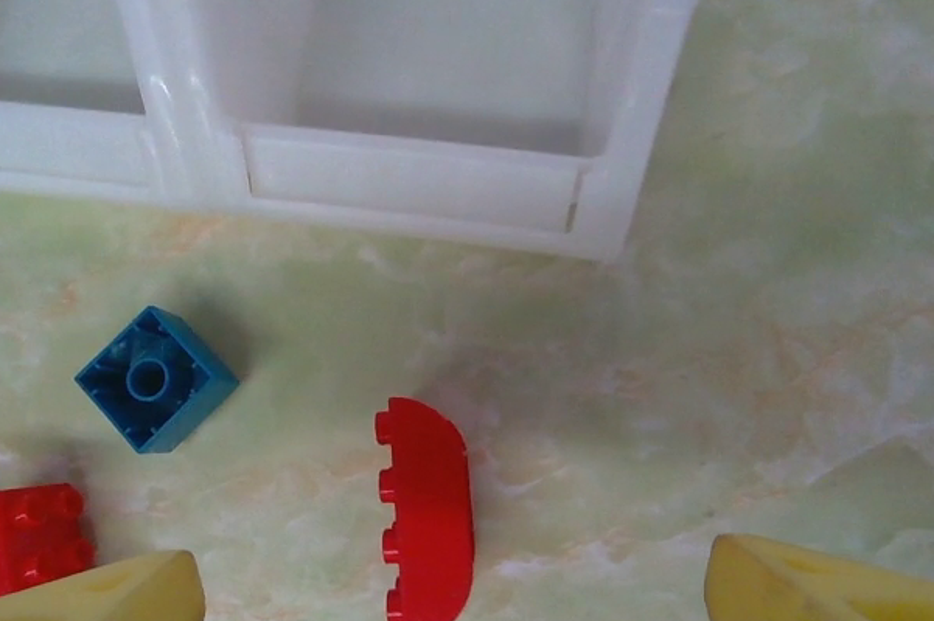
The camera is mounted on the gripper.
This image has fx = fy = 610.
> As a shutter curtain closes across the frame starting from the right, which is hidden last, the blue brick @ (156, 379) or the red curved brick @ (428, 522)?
The blue brick.
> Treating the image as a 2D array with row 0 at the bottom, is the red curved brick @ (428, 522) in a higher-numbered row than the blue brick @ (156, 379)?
No.
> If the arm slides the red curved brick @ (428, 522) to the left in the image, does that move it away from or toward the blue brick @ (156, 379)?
Toward.
